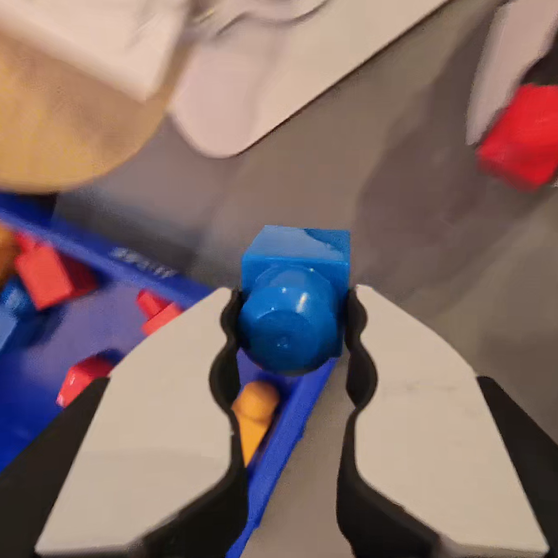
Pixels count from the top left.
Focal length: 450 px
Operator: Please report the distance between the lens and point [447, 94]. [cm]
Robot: 29.6
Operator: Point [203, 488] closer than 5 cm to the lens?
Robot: No
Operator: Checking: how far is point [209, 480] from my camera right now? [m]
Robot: 0.068
